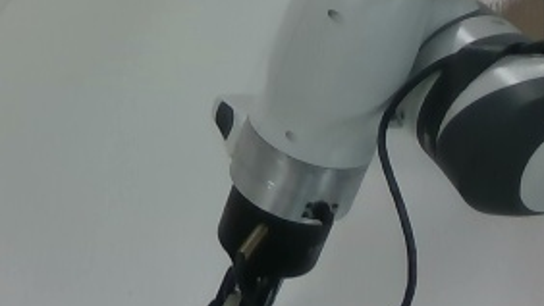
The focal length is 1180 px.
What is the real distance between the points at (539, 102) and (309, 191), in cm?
15.2
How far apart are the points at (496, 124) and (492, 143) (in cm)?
1.2
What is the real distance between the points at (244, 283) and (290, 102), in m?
0.144
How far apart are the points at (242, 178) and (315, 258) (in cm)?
8.3
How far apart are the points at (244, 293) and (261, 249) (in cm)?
4.1
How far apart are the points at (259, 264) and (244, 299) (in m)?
0.029
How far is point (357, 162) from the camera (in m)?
0.753
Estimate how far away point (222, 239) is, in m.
0.816
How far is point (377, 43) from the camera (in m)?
0.700
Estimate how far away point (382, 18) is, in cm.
69.3
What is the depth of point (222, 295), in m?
0.817
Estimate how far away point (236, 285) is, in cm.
81.3
